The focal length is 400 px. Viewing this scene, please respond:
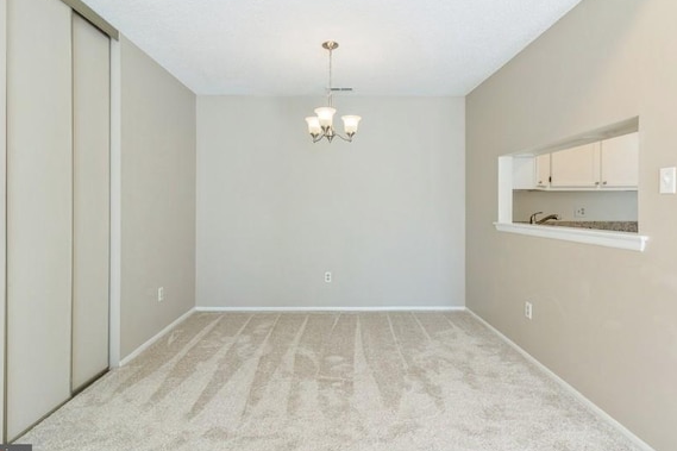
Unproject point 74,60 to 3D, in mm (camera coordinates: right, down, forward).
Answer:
(-1721, -1077, 2567)

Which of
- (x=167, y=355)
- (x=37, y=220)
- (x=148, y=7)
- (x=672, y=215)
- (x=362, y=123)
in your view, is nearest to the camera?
(x=672, y=215)

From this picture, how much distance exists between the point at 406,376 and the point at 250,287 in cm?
243

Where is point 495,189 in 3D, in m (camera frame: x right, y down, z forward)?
(1.52, -0.35, 3.94)

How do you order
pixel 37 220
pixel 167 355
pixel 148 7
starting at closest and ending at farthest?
1. pixel 37 220
2. pixel 148 7
3. pixel 167 355

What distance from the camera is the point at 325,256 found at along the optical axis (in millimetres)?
4772

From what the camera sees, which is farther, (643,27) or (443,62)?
(443,62)

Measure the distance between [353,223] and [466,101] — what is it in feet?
6.30

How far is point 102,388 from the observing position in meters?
2.67

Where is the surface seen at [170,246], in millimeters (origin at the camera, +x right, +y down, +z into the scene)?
(-1670, 212, 3977)

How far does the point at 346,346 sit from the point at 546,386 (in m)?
1.54

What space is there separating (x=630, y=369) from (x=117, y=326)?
330 cm

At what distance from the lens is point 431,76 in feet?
13.1

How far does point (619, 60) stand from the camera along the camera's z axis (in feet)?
7.24

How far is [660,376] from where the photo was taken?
6.39 feet

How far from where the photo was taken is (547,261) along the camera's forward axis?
9.76 ft

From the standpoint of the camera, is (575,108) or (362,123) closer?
(575,108)

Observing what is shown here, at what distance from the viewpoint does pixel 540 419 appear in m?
2.32

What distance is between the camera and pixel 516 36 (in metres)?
3.06

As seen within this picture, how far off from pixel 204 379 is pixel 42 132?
6.10 feet

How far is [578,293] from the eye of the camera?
260 centimetres

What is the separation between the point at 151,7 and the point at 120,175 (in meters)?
1.21

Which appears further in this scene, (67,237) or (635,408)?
(67,237)
